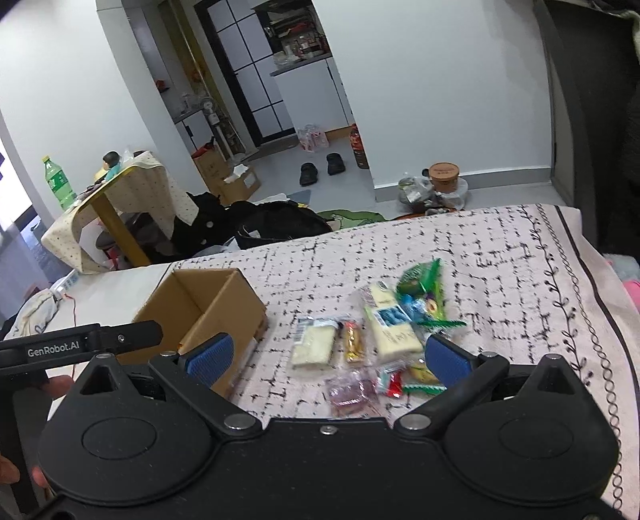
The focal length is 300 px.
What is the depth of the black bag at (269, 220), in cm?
134.1
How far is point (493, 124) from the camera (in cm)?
106.6
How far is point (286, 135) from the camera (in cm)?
303.3
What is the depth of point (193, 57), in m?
2.414
